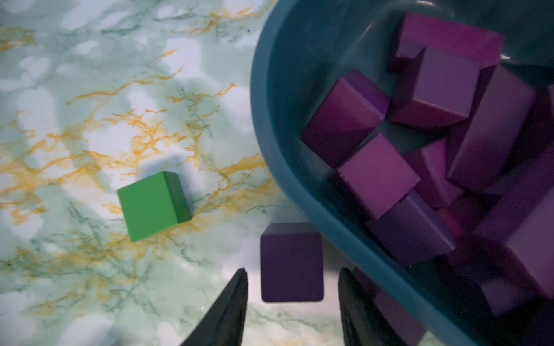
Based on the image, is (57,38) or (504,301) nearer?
(504,301)

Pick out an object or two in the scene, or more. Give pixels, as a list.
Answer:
- purple cube (290, 261)
- bin wall (270, 104)

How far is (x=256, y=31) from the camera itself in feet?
0.451

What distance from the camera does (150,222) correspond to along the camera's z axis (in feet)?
0.359

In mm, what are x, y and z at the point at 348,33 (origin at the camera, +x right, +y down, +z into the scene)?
(37, -77, 118)

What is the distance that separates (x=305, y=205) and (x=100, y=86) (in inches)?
6.57

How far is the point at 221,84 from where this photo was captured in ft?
0.438

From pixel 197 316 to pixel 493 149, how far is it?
18.7 centimetres

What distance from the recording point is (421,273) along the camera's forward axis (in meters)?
0.112

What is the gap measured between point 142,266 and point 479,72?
0.744ft

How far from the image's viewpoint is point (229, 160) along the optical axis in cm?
12.8

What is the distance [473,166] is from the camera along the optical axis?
97mm

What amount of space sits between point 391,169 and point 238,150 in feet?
0.298

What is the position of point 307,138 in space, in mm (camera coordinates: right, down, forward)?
(12, -18, 121)

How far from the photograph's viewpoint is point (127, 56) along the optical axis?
136 mm

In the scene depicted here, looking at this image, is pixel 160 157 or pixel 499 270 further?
pixel 160 157

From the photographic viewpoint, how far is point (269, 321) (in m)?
0.118
